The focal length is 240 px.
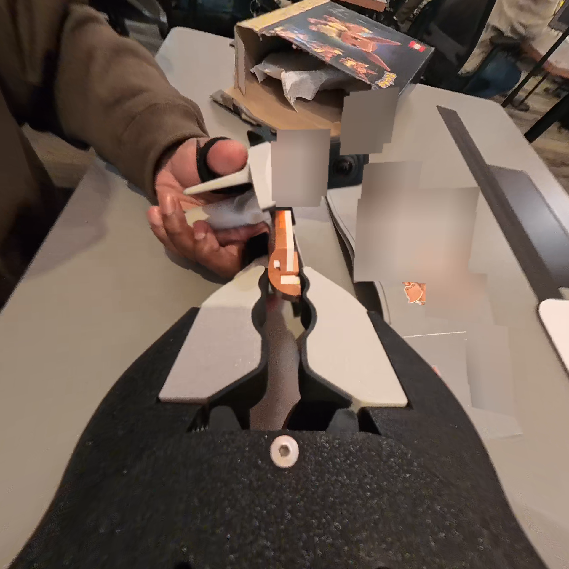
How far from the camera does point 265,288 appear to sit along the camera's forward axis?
4.89 inches

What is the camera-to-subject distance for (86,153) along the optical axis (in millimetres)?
1355

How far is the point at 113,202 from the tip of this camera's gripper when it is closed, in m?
0.24

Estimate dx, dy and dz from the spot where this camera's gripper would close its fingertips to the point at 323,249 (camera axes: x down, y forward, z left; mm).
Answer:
(-33, 140, -47)

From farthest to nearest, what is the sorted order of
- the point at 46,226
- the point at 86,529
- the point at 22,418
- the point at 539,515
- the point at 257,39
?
the point at 257,39, the point at 46,226, the point at 539,515, the point at 22,418, the point at 86,529

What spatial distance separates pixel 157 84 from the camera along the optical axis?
0.25m

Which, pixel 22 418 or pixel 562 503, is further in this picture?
pixel 562 503

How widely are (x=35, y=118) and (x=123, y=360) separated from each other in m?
0.30

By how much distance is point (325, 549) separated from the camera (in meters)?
0.04

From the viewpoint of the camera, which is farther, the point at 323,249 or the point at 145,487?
the point at 323,249

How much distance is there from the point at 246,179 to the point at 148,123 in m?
0.19

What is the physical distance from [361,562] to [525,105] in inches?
181.81

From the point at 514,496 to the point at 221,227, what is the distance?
32.7cm

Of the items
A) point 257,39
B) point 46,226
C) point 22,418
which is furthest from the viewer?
point 257,39

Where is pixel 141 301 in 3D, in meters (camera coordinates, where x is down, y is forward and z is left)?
(0.016, 0.221, 0.132)

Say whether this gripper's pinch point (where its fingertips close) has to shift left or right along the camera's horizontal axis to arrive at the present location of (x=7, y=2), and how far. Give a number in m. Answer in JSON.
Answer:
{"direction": "left", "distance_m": 0.232}

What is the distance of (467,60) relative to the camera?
1.61 metres

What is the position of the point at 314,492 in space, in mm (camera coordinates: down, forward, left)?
(39, 44, -6)

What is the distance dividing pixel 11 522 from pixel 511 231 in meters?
0.60

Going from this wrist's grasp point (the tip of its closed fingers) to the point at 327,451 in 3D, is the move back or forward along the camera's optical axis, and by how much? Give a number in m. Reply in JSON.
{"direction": "back", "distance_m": 0.094}

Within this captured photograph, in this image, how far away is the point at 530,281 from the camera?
1.041ft

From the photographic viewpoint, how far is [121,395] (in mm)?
64

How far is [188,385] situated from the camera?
6.6cm

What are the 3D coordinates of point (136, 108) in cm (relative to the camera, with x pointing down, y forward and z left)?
(-17.3, 23.4, 14.6)

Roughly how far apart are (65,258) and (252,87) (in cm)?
40.2

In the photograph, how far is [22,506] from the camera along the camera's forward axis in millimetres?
150

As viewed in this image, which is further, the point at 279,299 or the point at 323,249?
the point at 323,249
